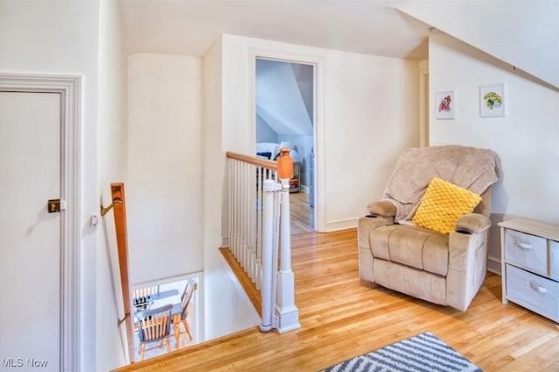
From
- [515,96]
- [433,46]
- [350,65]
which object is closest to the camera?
[515,96]

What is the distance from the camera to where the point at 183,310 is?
5220 mm

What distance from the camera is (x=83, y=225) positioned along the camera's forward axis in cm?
160

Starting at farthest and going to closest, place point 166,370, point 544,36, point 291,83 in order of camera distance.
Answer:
point 291,83
point 544,36
point 166,370

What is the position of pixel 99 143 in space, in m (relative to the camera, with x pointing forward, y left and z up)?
(1.68, 1.01, 0.24)

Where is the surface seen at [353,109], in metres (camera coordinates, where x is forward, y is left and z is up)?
(3.77, -0.93, 0.97)

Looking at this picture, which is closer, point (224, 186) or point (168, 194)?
point (224, 186)

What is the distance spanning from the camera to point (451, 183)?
2.37 m

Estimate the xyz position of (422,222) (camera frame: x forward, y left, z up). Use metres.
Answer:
(2.32, -1.11, -0.28)

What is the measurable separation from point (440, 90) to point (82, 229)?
3.20 meters

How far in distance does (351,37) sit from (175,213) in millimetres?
3037

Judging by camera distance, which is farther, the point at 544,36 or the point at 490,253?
the point at 490,253

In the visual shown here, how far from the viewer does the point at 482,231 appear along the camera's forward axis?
1.89 m

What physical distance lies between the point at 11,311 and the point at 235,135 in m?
2.21

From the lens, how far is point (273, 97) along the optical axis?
6.32 meters

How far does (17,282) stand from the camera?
1.51 meters

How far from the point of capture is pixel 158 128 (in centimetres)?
388

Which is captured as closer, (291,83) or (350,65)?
(350,65)

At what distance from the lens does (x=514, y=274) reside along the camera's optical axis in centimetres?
198

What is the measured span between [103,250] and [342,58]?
10.6 feet

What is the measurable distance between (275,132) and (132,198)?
4935 mm

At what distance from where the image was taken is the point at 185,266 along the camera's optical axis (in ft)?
13.5

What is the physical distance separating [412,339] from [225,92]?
8.70ft
